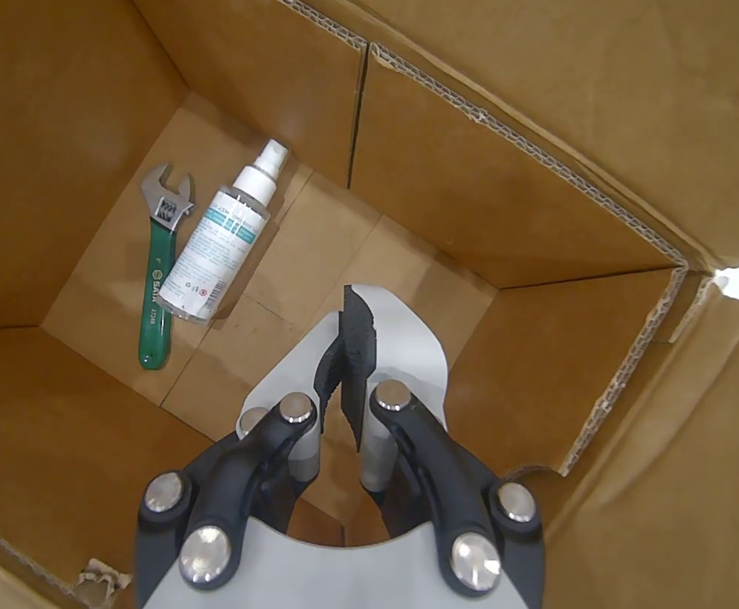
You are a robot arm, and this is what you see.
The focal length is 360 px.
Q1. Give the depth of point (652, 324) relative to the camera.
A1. around 13.9cm

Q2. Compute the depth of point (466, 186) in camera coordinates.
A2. around 18.1cm

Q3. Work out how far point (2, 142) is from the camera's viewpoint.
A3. around 16.1cm

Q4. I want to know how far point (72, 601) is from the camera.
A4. around 11.5cm

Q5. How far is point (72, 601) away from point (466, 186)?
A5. around 24.2cm

